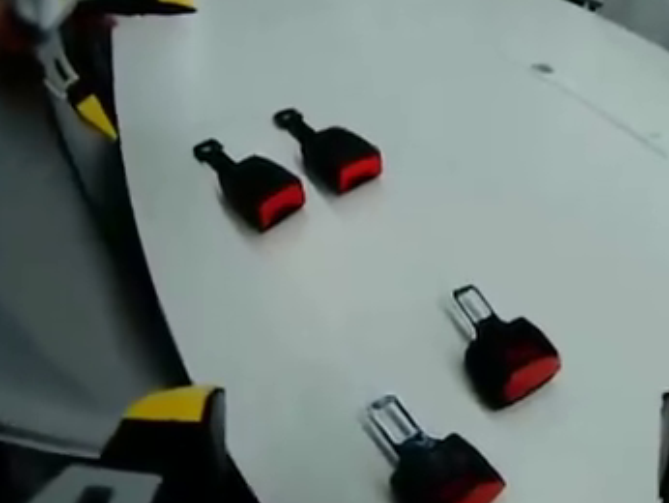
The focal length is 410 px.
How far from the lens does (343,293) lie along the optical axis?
0.296 metres

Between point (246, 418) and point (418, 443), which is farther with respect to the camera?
point (246, 418)

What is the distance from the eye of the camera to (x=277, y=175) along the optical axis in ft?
1.099

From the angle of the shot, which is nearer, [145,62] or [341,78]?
[341,78]

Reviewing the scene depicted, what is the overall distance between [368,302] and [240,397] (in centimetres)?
11.2

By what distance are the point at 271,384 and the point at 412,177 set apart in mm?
228

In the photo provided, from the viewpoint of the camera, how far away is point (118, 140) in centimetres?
45.4

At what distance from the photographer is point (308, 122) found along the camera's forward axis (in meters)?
0.441

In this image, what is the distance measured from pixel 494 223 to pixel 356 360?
17.1cm

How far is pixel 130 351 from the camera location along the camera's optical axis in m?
0.272

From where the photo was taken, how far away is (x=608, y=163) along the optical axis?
1.261 feet

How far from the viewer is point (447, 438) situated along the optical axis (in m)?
0.206

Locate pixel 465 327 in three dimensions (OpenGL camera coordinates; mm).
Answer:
(89, -54, -271)

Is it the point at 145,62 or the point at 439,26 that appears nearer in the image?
the point at 145,62

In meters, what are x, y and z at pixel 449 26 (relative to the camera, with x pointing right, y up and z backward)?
(0.202, 0.425, -0.664)

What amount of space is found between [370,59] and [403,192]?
0.974 feet

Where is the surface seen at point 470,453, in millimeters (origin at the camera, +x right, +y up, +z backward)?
(68, -112, -194)

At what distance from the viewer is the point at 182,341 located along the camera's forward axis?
0.274 metres

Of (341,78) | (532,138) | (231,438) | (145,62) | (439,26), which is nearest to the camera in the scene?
(231,438)

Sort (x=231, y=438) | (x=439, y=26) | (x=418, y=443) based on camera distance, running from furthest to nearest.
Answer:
(x=439, y=26) → (x=231, y=438) → (x=418, y=443)

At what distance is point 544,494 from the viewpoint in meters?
0.191

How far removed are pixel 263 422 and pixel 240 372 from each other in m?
0.038

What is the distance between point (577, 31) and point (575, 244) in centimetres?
71.0
